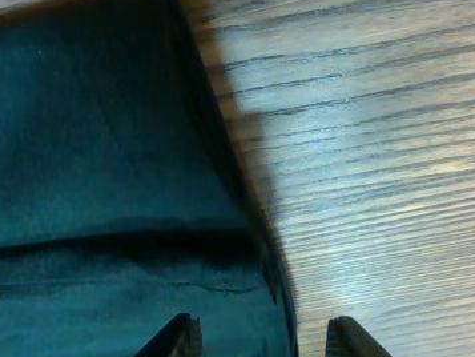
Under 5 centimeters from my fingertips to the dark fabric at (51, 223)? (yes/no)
no
